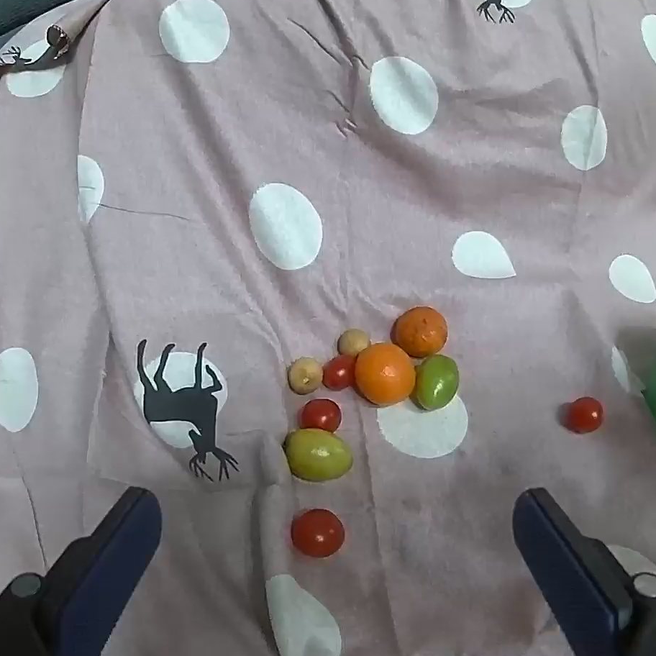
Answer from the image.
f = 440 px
If you walked around to the far side and faced the camera, would the yellow-green oval fruit @ <317, 454> be on your right or left relative to the green-red oval fruit @ <436, 383>?
[A] right
[B] left
=> A
Would the NumPy slice img[:, img.shape[1] // 2:] include the lone small red tomato @ <582, 413>?
[A] yes
[B] no
=> A
If sunlight bounced off a mirror at the yellow-green oval fruit @ <317, 454> and landed on the green-red oval fruit @ <436, 383>, which way in the frame would the reflected light travel, right or left?
[A] left
[B] right
=> B
